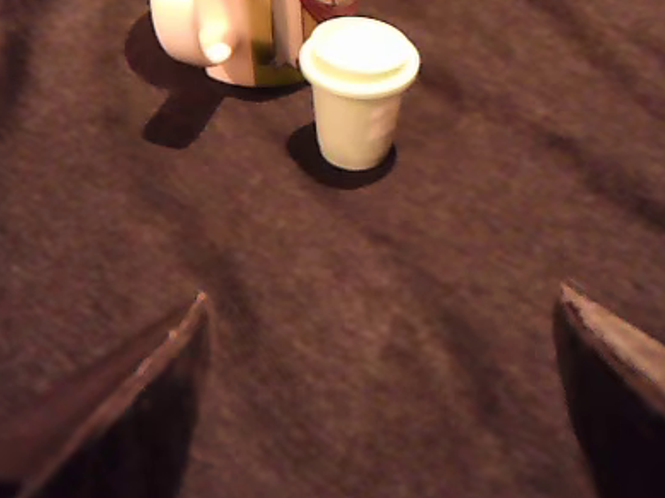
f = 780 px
<question>Please tell me how long the cup at pixel (361, 62) is. Answer in centimetres. Answer in a sentence.</question>
<answer>The object referred to as the cup at pixel (361, 62) is roughly 4.9 cm long.</answer>
<question>teleop here, will the cup at pixel (361, 62) fit between the pads at 2 cm open?</question>
<answer>no</answer>
